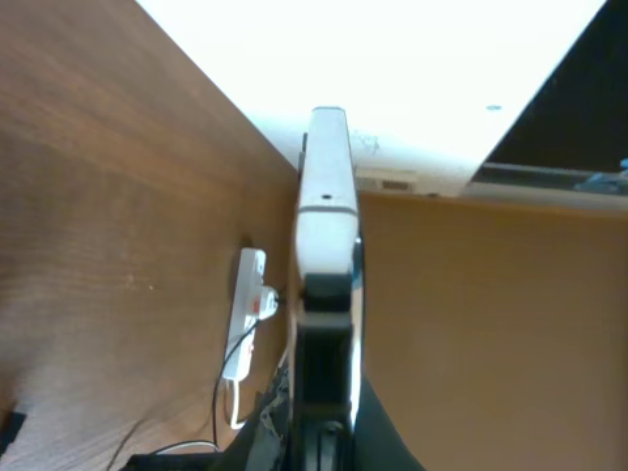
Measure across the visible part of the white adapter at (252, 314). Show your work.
True size ~ 20.5 cm
Edges: (242, 379), (263, 252)
Size in the image = sqrt((263 - 242)**2 + (379 - 252)**2) = 129 px
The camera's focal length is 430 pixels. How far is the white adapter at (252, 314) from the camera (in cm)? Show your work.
Depth = focal length * true size / size in the image = 430 * 20.5 / 129 = 68.3 cm
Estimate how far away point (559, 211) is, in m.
0.974
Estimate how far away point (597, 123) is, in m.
0.657
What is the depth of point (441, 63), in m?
0.424
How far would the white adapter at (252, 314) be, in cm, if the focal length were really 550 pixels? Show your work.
Depth = focal length * true size / size in the image = 550 * 20.5 / 129 = 87.4 cm
